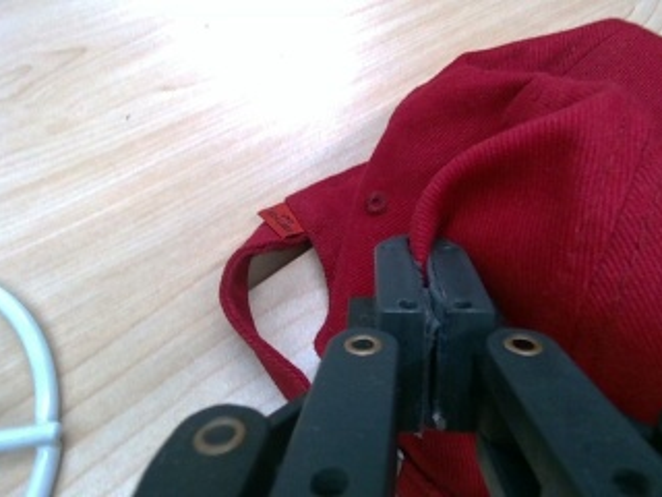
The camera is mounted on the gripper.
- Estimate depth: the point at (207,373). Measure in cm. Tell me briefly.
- Maybe 14.3 centimeters.
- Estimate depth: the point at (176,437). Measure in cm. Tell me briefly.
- Maybe 5.9 centimeters.
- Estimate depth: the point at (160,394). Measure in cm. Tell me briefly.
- Maybe 14.0 centimeters.
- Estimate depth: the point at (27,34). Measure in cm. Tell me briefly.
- Maybe 23.5 centimeters.
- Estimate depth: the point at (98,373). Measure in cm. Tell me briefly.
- Maybe 14.5 centimeters.
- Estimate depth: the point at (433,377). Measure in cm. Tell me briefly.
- Maybe 8.3 centimeters.
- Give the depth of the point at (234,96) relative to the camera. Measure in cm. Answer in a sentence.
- It's 20.8 centimeters away.
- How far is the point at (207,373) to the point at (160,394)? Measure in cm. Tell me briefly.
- Straight line: 1.5 centimeters.
